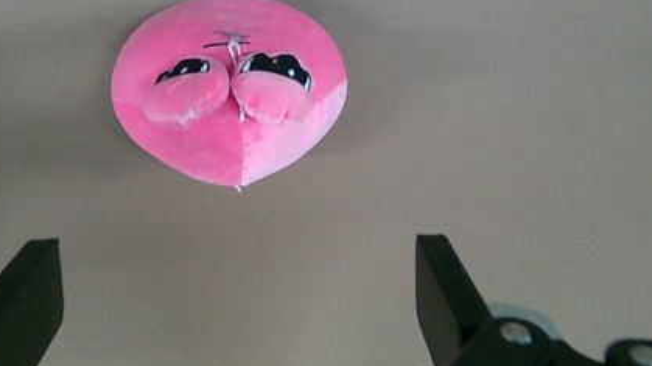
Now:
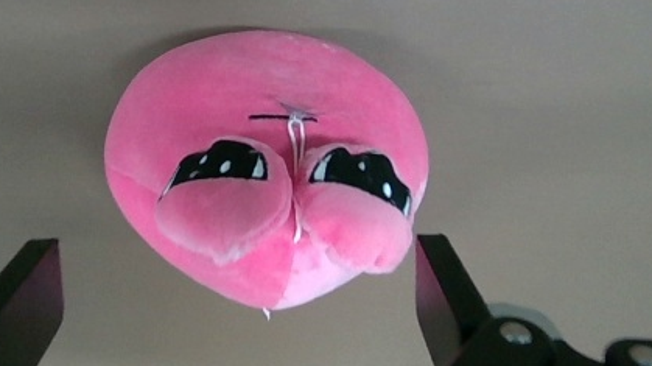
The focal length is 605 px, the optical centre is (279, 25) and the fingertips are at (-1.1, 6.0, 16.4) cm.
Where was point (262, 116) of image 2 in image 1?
[211, 44]
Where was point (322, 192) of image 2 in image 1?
[247, 77]
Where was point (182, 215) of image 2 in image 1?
[157, 100]
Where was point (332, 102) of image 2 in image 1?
[261, 31]
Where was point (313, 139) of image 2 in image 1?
[245, 53]
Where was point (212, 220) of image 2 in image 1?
[175, 97]
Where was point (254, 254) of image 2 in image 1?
[214, 132]
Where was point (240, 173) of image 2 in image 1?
[192, 71]
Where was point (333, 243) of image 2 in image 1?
[256, 107]
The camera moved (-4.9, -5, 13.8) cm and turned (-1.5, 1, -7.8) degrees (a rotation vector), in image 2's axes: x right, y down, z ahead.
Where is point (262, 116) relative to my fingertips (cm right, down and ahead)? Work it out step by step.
Match in image 1: (211, 44)
Lens distortion: small
Without the rotation = (211, 44) rotated by (1.5, -1, 7.8) degrees = (199, 18)
Disparity in y = 18 − 116 = -98 px
Pixels from centre = 18 − 25 = -7 px
Depth = (focal length × move down − pixels from centre × move ahead) / disparity = (605 × (-5) − (-7) × 13.8) / (-98) = (-3025 − (-96.6)) / (-98) = -2928.4 / (-98) = 29.9 cm
Right of the camera = (x − centre x) × depth / focal length = (262 − 279) × 29.9 / 605 = -0.8 cm
Down from the camera = (y − centre y) × depth / focal length = (116 − 25) × 29.9 / 605 = 4.5 cm
From the fingertips = (right, down, depth) − fingertips = (-0.8, 4.5, 29.9) − (-1.1, 6.0, 16.4) = (0.3, -1.5, 13.5) cm
Between the fingers? no
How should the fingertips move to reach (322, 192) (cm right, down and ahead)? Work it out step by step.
Match in image 1: (247, 77)
Lens distortion: small
Without the rotation = (247, 77) rotated by (1.5, -1, 7.8) degrees = (231, 56)
Disparity in y = 56 − 192 = -136 px
Pixels from centre = 56 − 25 = 31 px
Depth = (focal length × move down − pixels from centre × move ahead) / disparity = (605 × (-5) − 31 × 13.8) / (-136) = (-3025 − 427.8) / (-136) = -3452.8 / (-136) = 25.4 cm
Right of the camera = (x − centre x) × depth / focal length = (322 − 279) × 25.4 / 605 = 1.8 cm
Down from the camera = (y − centre y) × depth / focal length = (192 − 25) × 25.4 / 605 = 7.0 cm
From the fingertips = (right, down, depth) − fingertips = (1.8, 7.0, 25.4) − (-1.1, 6.0, 16.4) = (2.9, 1.0, 9.0) cm
Between the fingers? no
